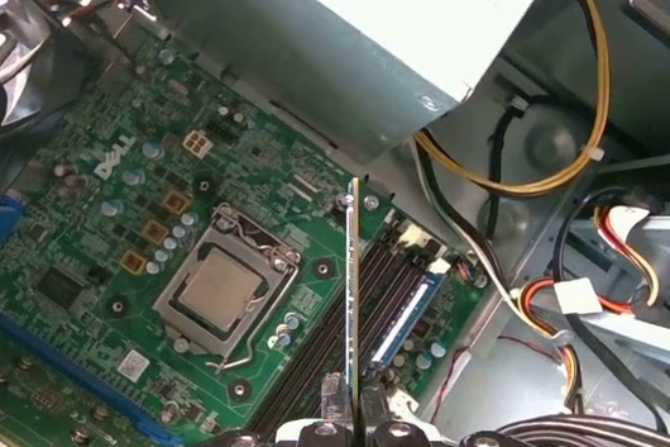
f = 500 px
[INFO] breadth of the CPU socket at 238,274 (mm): 51
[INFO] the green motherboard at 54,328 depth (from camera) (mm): 252
